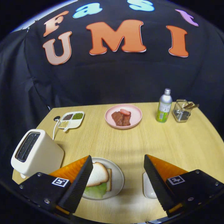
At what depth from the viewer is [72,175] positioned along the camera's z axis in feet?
0.273

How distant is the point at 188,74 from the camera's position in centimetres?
51.7

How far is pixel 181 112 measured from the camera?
424mm

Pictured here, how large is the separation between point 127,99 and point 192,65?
22.93 inches

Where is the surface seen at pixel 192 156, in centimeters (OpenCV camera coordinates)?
(31.9, 20.4, 27.4)

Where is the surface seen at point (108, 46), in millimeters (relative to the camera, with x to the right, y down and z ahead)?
(-28, -468, 518)

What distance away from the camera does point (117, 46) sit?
1.663ft

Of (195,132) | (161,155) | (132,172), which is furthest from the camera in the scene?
(195,132)

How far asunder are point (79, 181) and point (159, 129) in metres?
0.457

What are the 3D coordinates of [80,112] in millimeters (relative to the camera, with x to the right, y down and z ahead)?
(-199, 0, 628)

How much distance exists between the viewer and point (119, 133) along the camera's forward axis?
46.6cm

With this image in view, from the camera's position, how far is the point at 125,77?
65.1 cm

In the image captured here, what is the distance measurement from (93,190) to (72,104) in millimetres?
847

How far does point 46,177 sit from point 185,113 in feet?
1.845

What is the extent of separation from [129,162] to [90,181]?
15.9 cm

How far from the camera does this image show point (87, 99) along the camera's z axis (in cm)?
83.7

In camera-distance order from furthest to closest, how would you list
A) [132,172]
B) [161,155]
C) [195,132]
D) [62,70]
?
[62,70], [195,132], [161,155], [132,172]

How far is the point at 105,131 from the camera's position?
485 mm

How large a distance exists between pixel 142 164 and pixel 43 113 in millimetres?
1083

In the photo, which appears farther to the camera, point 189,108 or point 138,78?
point 138,78

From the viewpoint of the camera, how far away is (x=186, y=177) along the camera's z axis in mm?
54

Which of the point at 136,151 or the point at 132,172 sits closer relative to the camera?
the point at 132,172

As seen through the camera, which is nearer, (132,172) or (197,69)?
(132,172)
